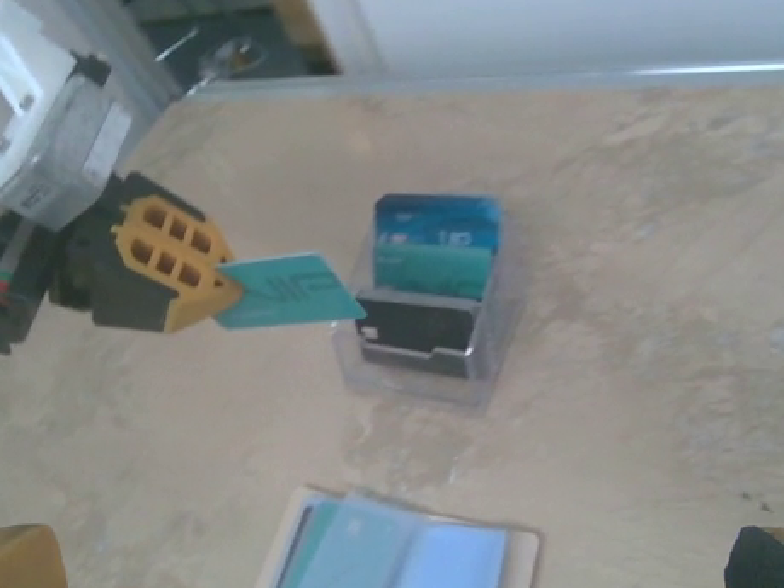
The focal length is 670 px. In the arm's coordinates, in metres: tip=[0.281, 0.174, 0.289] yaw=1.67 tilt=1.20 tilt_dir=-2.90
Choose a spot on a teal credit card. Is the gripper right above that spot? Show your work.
Teal credit card: pixel (295, 287)
Where the gripper would land: below the image
Error right in the image: about -0.093 m
Error up in the image: about 0.181 m
Image right, in the arm's axes = (cos(yaw), sin(yaw)) = (cos(1.67), sin(1.67)) = (-0.099, 0.995)
Image up, in the arm's axes = (-sin(yaw), cos(yaw)) = (-0.995, -0.099)
Move = error right * image right + error up * image up = -0.093 * (-0.099, 0.995) + 0.181 * (-0.995, -0.099) = (-0.171, -0.110) m
New position = tip + move = (0.281, 0.174) + (-0.171, -0.110) = (0.110, 0.064) m
Length of the move = sqrt((-0.171)^2 + (-0.110)^2) = 0.203 m
Lined up (within 0.02 m)? 0.203 >= 0.02, so no
